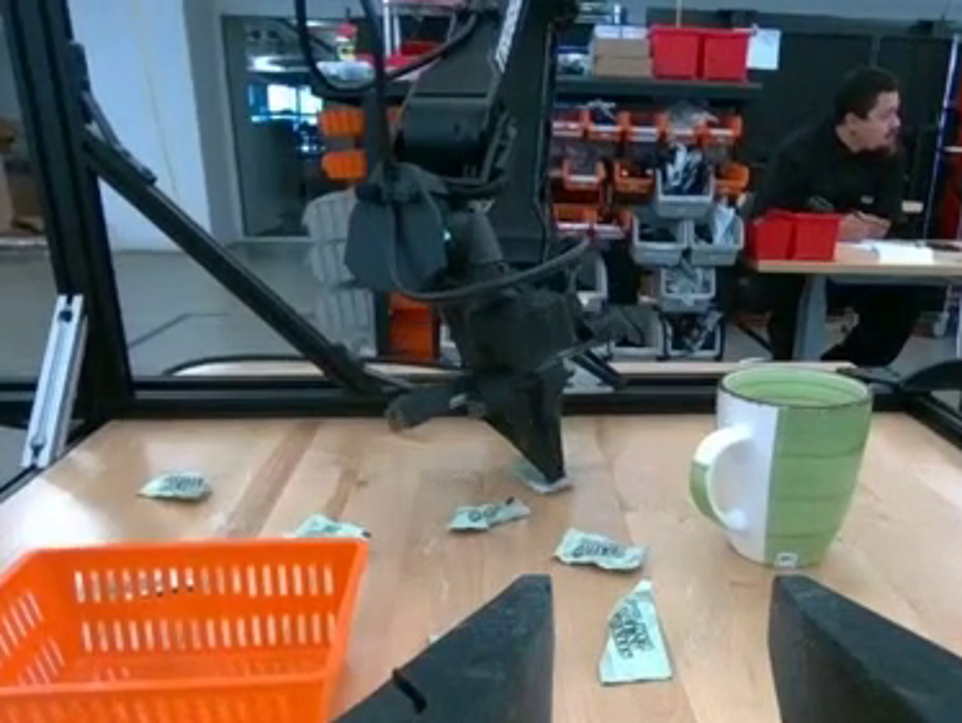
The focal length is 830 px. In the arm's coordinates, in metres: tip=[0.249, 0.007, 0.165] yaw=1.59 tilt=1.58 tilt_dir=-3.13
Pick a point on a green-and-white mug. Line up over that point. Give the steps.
Green-and-white mug: at (790, 461)
Going straight down, the gripper lands: below the image
Gap right in the image ≈ 0.107 m
Gap up in the image ≈ 0.334 m
Image right, in the arm's axes = (cos(yaw), sin(yaw)) = (cos(1.59), sin(1.59)) = (-0.019, 1.000)
Image up, in the arm's axes = (-sin(yaw), cos(yaw)) = (-1.000, -0.019)
Move = gap right × image right + gap up × image up = 0.107 × (-0.019, 1.000) + 0.334 × (-1.000, -0.019) = (-0.336, 0.101) m
Goal = tip + move = (0.249, 0.007) + (-0.336, 0.101) = (-0.087, 0.108) m
Distance to move = √((-0.336)² + 0.101²) = 0.351 m
Lined up before the move (within 0.02 m)? 0.351 ≥ 0.02, so no
